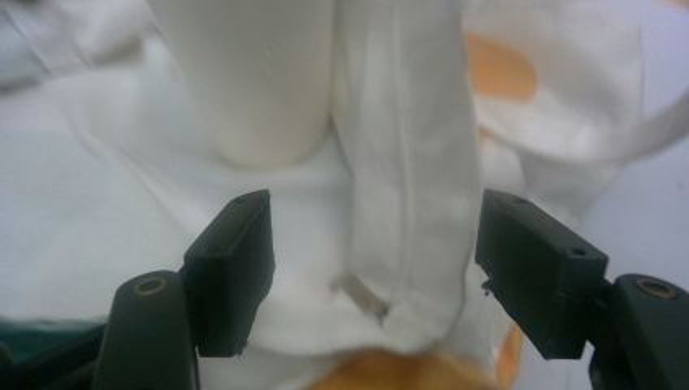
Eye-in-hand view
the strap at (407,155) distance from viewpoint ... 11 centimeters
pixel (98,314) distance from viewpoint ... 15 centimeters
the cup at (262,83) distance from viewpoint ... 12 centimeters
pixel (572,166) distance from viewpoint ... 16 centimeters
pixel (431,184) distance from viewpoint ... 11 centimeters
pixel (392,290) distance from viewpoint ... 13 centimeters
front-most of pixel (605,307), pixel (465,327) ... pixel (605,307)
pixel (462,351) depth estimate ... 12 centimeters
